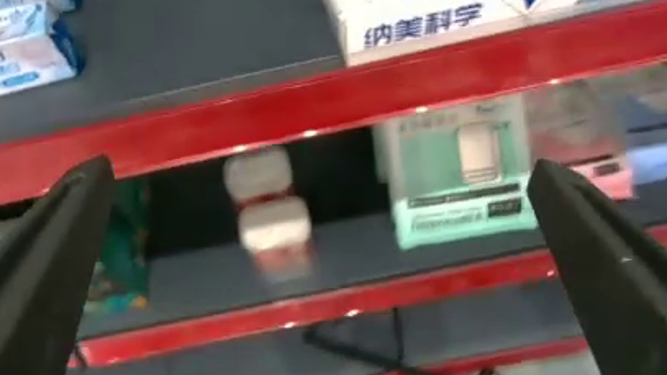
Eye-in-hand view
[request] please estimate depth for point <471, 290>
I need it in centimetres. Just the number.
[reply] 67.4
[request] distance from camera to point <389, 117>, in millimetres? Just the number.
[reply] 347
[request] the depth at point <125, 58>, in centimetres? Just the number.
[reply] 33.4
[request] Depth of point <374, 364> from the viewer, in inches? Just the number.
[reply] 36.0
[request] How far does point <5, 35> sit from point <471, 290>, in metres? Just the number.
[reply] 0.566
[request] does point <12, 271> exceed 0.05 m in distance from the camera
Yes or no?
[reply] yes
